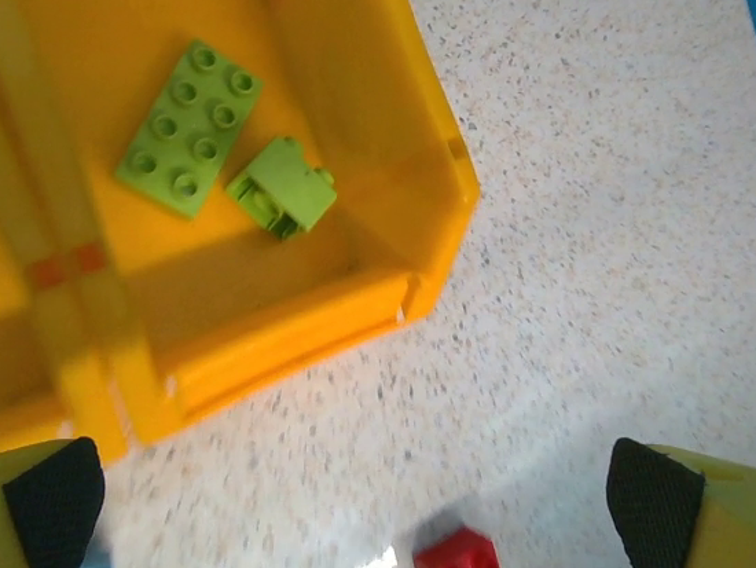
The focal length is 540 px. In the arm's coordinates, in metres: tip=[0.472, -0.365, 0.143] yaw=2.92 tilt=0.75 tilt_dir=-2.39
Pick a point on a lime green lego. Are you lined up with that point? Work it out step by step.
Lime green lego: pixel (190, 129)
Where the gripper would land, going straight down: (226, 409)
Offset right in the picture ≈ -0.011 m
Offset up in the picture ≈ 0.101 m
Picture right, in the arm's axes = (cos(yaw), sin(yaw)) = (cos(2.92), sin(2.92)) = (-0.976, 0.220)
Picture up, in the arm's axes = (-sin(yaw), cos(yaw)) = (-0.220, -0.976)
Move = offset right · picture right + offset up · picture up = -0.011 · (-0.976, 0.220) + 0.101 · (-0.220, -0.976) = (-0.011, -0.101) m
Goal = tip + move = (0.472, -0.365) + (-0.011, -0.101) = (0.461, -0.466) m
Distance to move = √((-0.011)² + (-0.101)²) = 0.102 m
Lined up (within 0.02 m)? 0.102 ≥ 0.02, so no
